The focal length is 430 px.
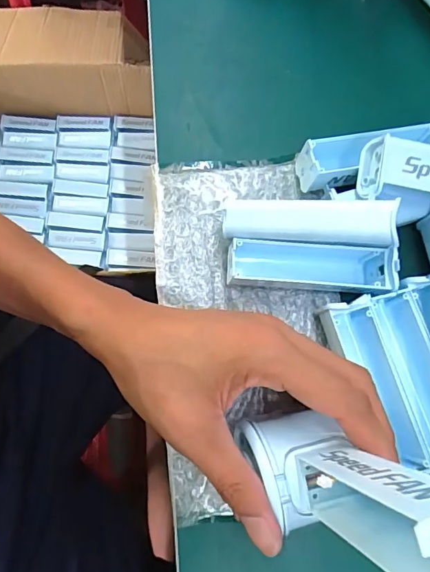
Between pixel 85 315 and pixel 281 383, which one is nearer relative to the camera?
pixel 281 383

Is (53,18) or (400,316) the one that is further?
(53,18)

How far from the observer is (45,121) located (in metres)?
0.795

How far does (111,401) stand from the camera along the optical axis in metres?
0.487

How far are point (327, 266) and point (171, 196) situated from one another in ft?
0.390

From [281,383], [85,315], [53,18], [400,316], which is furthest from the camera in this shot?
[53,18]

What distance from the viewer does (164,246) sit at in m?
0.296

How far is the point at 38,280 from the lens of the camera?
0.265 metres

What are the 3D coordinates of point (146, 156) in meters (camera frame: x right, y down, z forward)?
(-0.132, -0.245, 0.795)

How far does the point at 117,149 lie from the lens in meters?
0.798

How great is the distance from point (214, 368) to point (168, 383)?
24 mm

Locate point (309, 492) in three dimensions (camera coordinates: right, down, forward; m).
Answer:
(0.043, 0.096, 0.213)

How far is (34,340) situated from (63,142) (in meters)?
0.509

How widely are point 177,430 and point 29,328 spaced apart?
261mm

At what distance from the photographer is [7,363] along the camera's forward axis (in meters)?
0.401

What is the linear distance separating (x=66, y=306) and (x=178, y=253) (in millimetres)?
84

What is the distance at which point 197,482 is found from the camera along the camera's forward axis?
26.4 centimetres

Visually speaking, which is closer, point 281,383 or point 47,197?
point 281,383

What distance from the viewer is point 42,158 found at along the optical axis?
2.554ft

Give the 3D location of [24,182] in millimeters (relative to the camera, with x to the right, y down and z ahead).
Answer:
(-352, -192, 762)

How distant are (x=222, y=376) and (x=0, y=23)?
2.911 ft

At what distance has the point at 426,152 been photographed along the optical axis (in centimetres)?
26.5

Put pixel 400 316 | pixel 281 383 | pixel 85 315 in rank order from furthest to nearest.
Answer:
pixel 400 316
pixel 85 315
pixel 281 383
